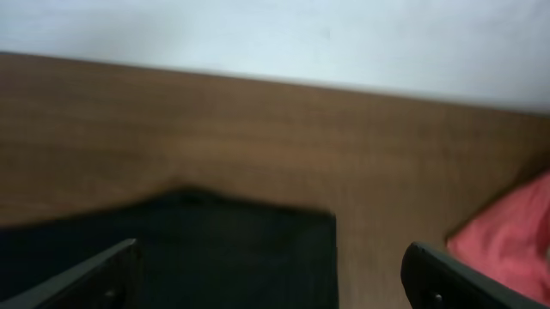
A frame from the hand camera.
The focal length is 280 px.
depth reading for pixel column 204, row 184: 14.3in
depth reading for pixel column 189, row 17: 14.1in
depth reading for pixel column 108, row 273: 3.0in
depth reading for pixel column 214, row 205: 13.8in
depth reading for pixel column 180, row 165: 14.6in
depth reading for pixel column 413, row 106: 17.6in
pixel column 189, row 17 / pixel column 396, row 59 distance: 11.4in
pixel column 396, row 59 camera distance: 15.6in
